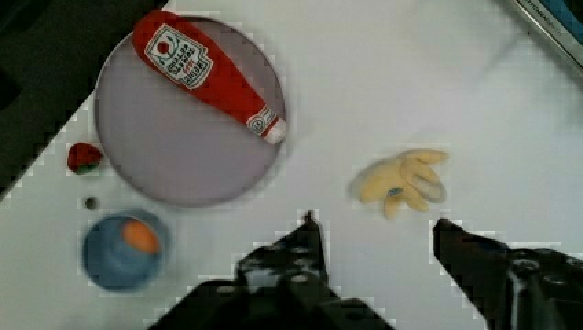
depth of point (x=109, y=296) It's about 22.1 inches away.
distance camera point (x=310, y=110) Estimated at 22.4 inches.
How far does the camera sit from point (x=516, y=208)? It's 22.7 inches away.
